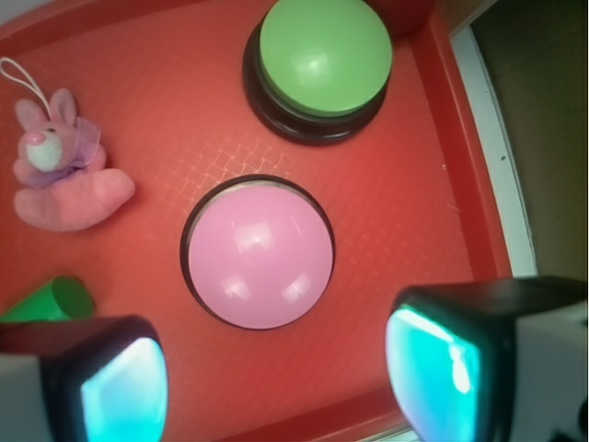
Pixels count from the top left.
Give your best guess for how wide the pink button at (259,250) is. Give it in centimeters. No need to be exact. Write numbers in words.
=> Seven centimetres.
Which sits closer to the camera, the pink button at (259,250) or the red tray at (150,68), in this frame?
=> The pink button.
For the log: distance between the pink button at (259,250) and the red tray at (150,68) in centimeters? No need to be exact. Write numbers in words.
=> Thirteen centimetres.
